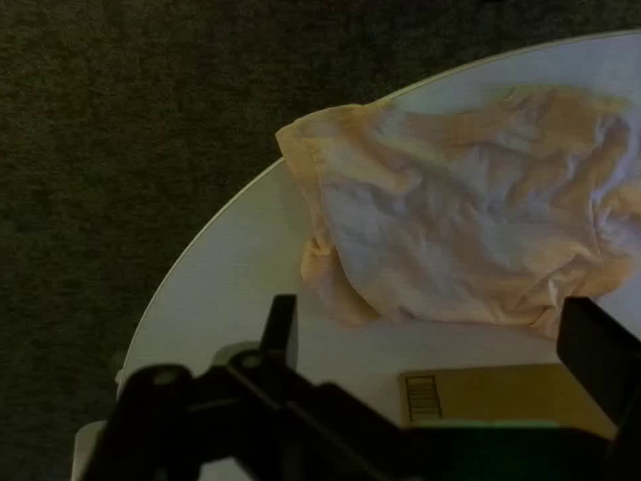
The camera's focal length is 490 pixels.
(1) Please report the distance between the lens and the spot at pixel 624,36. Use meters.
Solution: 0.462 m
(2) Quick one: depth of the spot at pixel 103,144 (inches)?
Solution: 51.1 in
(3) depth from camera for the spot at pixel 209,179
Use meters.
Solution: 1.317 m
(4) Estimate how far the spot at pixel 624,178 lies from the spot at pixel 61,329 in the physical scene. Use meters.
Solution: 1.605 m
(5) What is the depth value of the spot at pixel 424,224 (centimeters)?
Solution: 55.3 cm
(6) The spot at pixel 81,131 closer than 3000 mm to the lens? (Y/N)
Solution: Y
